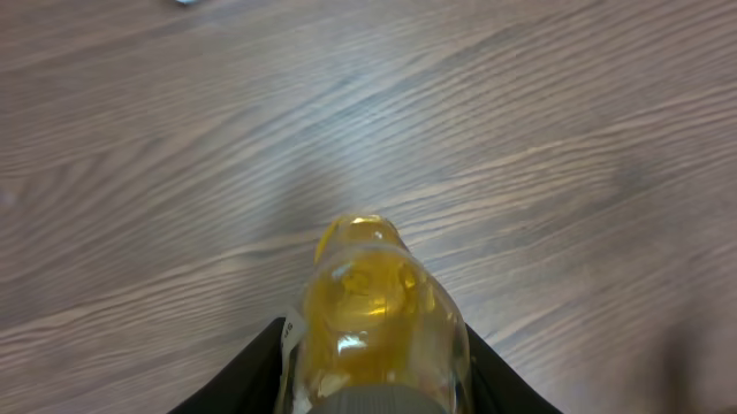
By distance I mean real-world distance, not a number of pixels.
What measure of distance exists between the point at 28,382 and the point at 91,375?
5.3 centimetres

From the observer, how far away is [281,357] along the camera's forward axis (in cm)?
8.2

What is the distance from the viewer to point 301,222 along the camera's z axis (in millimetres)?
353

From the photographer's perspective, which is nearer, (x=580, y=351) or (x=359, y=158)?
(x=359, y=158)

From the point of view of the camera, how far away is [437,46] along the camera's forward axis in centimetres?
35.5

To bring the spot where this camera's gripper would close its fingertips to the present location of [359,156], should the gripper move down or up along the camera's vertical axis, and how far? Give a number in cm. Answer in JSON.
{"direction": "up", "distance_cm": 8.2}

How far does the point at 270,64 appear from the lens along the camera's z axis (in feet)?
1.118

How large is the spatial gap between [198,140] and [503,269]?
0.318m

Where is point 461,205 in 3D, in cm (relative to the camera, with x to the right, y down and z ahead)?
(9.0, -0.3, 36.8)

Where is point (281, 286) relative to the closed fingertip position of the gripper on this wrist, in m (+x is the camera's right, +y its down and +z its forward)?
(-0.083, 0.041, 0.259)

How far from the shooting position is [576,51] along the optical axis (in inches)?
14.56

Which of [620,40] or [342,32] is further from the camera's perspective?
[620,40]

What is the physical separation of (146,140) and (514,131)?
13.59 inches

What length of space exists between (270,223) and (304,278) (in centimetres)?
6.2

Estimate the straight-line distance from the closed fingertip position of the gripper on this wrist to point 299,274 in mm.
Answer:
270

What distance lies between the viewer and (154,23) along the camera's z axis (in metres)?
0.328

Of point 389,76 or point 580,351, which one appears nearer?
point 389,76

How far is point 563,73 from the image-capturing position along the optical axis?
37.0cm

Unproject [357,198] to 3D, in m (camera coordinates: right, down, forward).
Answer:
(-0.012, -0.009, 0.357)

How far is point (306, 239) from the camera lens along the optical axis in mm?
354

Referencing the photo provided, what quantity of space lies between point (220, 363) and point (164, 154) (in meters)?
0.202

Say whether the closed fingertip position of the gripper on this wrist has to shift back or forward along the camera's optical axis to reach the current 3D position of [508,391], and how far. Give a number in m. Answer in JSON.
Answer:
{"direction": "back", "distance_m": 0.034}

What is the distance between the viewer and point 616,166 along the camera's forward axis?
0.383 meters

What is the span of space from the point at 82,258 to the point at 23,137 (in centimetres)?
11.6

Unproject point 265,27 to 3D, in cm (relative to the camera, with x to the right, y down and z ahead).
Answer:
(-9.5, -16.5, 33.8)
